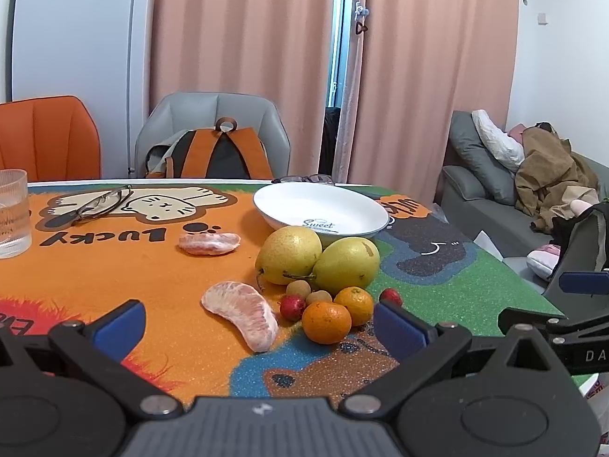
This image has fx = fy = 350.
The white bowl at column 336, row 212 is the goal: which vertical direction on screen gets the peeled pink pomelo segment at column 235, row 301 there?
Up.

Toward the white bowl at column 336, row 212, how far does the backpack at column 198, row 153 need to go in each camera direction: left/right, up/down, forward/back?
Right: 29.2 cm, down: 17.0 cm, back: 37.3 cm.

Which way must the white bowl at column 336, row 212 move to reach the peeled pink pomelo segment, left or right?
Left.

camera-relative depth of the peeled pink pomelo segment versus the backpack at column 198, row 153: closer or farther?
Closer.

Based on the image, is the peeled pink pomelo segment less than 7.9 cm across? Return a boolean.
True

